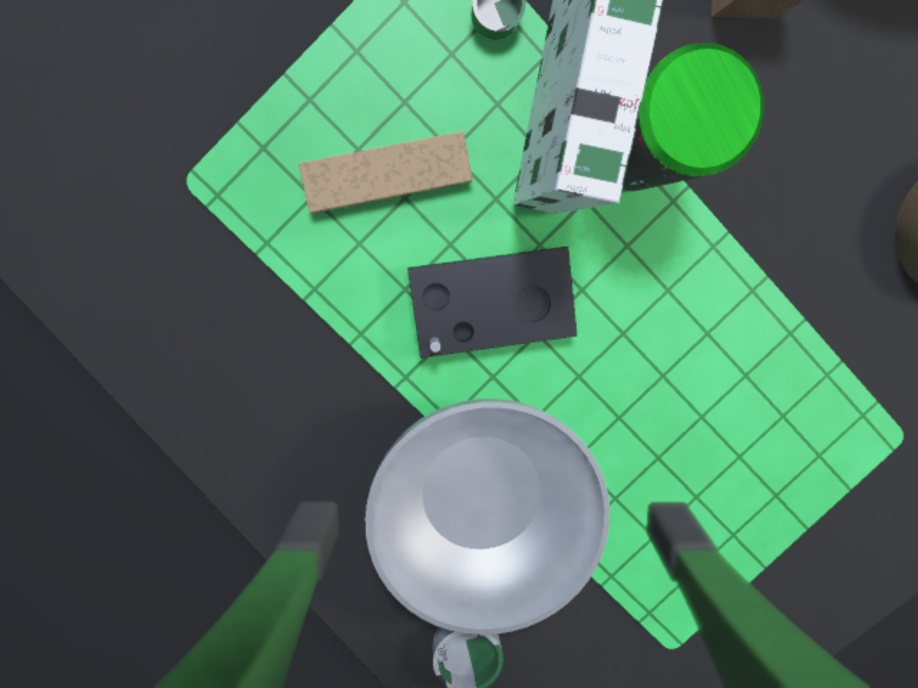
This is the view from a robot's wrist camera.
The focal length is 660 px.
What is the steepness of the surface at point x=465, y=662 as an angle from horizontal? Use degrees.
0

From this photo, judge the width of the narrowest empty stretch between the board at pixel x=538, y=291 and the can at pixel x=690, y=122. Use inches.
2

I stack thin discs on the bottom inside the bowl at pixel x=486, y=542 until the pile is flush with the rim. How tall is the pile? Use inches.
2

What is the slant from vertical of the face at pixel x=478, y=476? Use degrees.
90

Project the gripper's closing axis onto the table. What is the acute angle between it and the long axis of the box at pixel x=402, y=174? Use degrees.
11

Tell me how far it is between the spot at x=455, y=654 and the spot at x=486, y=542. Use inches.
4

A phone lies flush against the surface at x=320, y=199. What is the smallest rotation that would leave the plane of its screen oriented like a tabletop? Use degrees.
0

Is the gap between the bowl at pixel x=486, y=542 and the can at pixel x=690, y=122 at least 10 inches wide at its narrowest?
Nope

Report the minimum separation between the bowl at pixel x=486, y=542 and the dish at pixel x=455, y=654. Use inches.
1

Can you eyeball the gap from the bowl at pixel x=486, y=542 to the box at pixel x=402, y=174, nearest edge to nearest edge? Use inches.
6

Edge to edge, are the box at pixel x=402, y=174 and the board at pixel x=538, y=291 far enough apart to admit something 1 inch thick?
Yep

